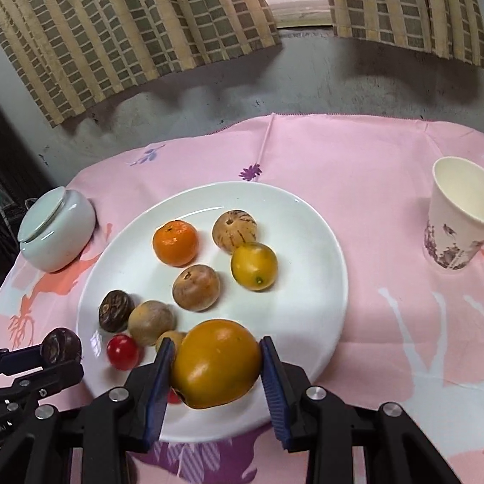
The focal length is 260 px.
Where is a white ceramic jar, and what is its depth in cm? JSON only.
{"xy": [57, 226], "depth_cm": 30.9}
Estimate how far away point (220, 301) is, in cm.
23.2
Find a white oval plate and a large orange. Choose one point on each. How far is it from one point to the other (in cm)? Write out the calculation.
White oval plate: pixel (301, 312), depth ≈ 20.0 cm
Large orange: pixel (175, 241), depth ≈ 24.4 cm
Difference in the image plane ≈ 12.3 cm
Depth difference = 24.4 − 20.0 = 4.4 cm
Straight-line distance = √(difference in the image plane² + depth difference²) = √(12.3² + 4.4²) = 13.1 cm
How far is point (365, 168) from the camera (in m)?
0.251
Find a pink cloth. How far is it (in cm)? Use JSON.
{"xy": [410, 341], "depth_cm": 15.7}
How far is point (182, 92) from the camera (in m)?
0.718
